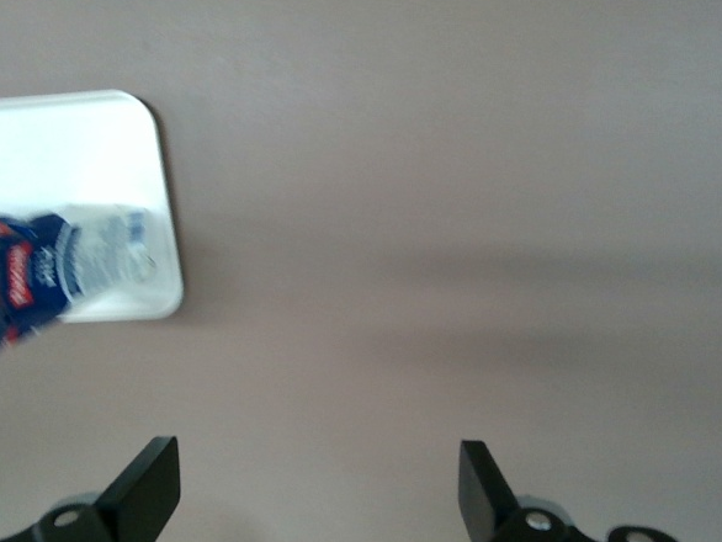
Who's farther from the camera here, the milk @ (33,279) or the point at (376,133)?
the point at (376,133)
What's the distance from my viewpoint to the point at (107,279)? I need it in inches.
16.9 inches
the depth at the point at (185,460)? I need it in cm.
54.8 centimeters
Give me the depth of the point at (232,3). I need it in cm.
42.3 centimeters
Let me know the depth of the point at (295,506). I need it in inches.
21.8 inches
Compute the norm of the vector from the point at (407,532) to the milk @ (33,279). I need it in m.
0.472 meters
